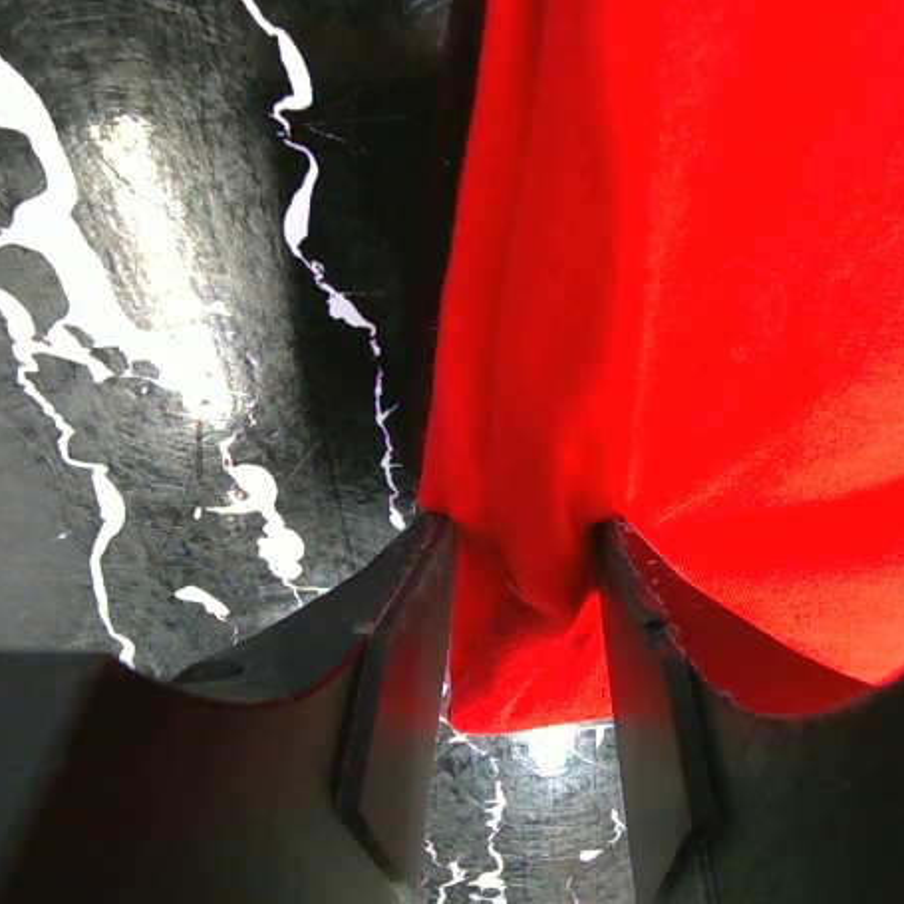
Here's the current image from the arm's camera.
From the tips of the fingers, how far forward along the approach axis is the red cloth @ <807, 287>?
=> 0.024 meters
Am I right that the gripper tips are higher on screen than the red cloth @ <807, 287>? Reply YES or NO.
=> NO
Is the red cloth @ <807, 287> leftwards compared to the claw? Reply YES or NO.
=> NO
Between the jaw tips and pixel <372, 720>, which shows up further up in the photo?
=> the jaw tips
